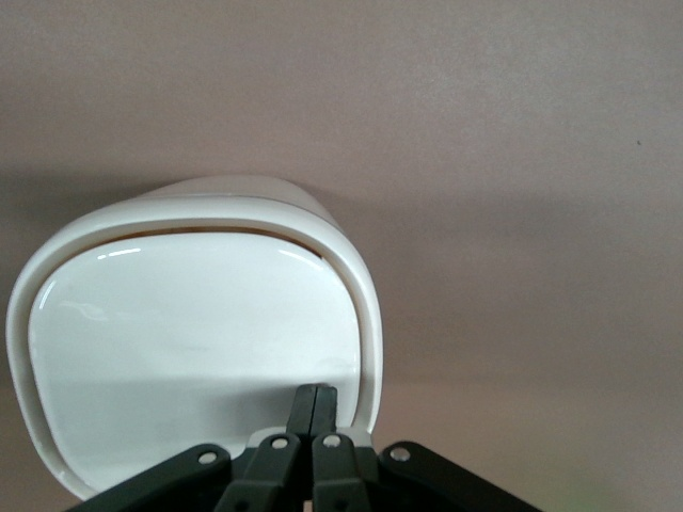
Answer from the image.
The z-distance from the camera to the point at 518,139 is 27.5 cm.
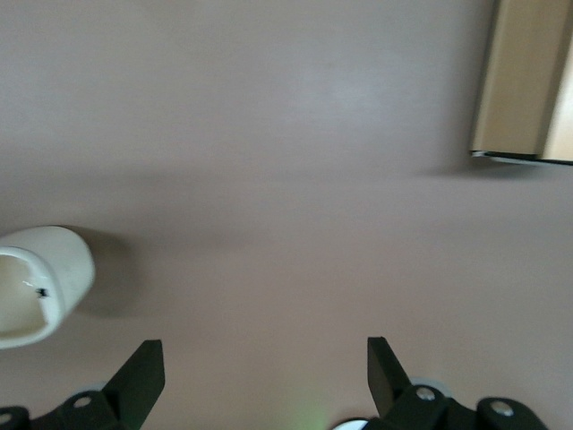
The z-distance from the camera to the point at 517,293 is 67.4 cm.
